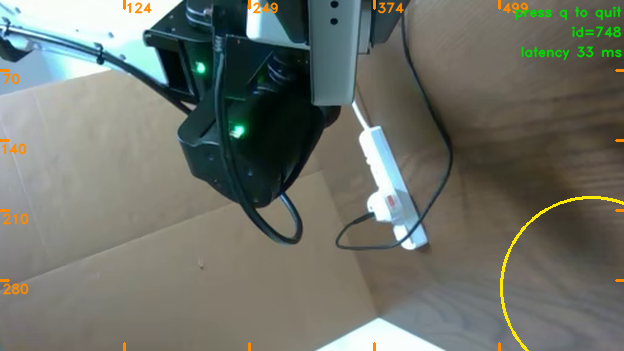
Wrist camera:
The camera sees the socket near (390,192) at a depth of 25.4 inches.
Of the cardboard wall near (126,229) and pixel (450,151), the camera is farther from the cardboard wall near (126,229).
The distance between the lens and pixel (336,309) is 40.5 inches.
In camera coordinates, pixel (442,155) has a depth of 20.9 inches.
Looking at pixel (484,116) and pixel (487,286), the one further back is pixel (487,286).
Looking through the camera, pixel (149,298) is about 36.4 inches away.
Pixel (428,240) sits 25.9 inches from the camera.
